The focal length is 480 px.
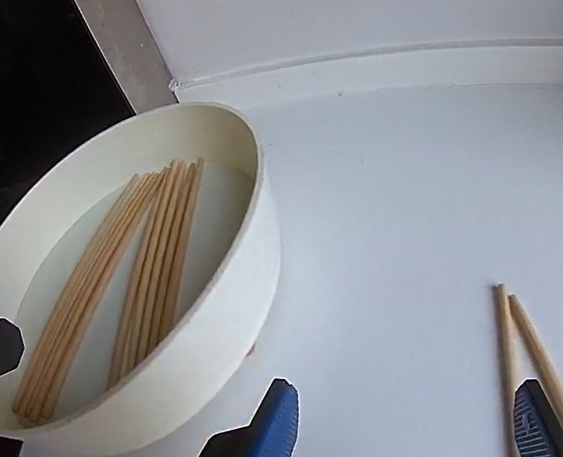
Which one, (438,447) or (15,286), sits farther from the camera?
(15,286)

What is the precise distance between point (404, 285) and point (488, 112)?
0.628 feet

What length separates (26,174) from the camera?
1.983 feet

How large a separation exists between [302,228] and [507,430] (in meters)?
0.205

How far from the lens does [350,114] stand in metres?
0.439

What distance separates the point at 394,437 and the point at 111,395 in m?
0.145

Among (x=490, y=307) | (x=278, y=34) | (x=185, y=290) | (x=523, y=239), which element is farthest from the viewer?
(x=278, y=34)

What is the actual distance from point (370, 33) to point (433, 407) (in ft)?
1.118

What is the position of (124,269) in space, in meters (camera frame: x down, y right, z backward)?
(0.029, -0.125, -0.363)

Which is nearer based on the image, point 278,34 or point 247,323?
point 247,323

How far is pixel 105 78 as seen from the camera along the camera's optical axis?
0.446 m

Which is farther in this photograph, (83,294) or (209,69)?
(209,69)

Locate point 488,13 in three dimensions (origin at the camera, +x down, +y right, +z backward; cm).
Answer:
(-19.8, 17.1, -36.9)

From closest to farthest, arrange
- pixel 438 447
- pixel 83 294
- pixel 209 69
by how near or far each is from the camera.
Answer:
pixel 438 447 < pixel 83 294 < pixel 209 69

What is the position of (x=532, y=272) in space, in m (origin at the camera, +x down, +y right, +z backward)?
(0.025, 0.150, -0.261)

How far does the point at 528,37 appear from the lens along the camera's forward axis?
0.370 metres

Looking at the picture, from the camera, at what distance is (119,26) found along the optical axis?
1.462 feet

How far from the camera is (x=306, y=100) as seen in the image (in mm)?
484

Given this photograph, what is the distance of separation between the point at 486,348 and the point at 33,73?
0.511m

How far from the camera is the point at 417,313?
272 mm

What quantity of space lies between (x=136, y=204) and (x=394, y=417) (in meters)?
0.283

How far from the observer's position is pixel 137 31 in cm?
47.1

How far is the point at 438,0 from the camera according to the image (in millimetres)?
378
